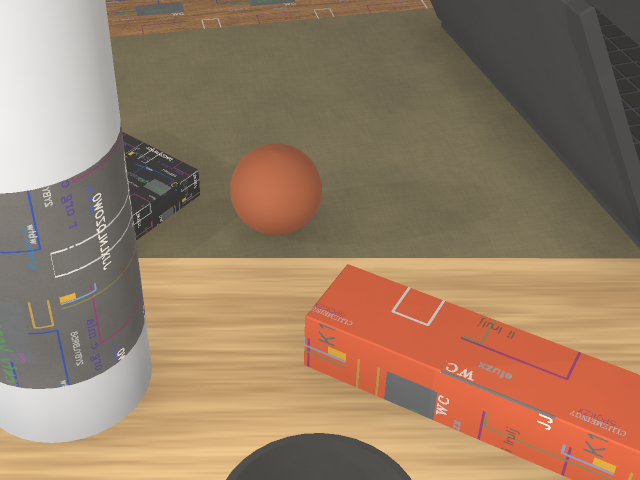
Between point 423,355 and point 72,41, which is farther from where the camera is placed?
point 423,355

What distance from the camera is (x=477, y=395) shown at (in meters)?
0.476

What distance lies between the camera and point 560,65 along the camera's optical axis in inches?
21.32

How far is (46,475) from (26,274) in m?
0.114

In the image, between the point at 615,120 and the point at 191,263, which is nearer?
the point at 615,120

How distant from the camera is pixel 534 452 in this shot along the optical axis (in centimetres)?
47.9

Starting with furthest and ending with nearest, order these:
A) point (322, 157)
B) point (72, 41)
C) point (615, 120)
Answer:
1. point (322, 157)
2. point (615, 120)
3. point (72, 41)

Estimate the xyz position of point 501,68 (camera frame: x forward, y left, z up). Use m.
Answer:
(0.695, -0.127, 0.120)

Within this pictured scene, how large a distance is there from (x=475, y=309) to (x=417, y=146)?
163 millimetres

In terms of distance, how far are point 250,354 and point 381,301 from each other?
0.078 metres

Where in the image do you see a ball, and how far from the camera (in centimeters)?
(276,189), 57.5 centimeters

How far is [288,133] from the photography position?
0.698 m

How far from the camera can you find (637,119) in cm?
69.8

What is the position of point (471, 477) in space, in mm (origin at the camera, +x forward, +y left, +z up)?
(478, -73, -115)

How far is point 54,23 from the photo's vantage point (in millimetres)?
355

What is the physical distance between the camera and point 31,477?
1.548ft

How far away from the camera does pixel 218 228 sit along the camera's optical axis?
2.024 feet

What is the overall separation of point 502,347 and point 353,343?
2.92 inches
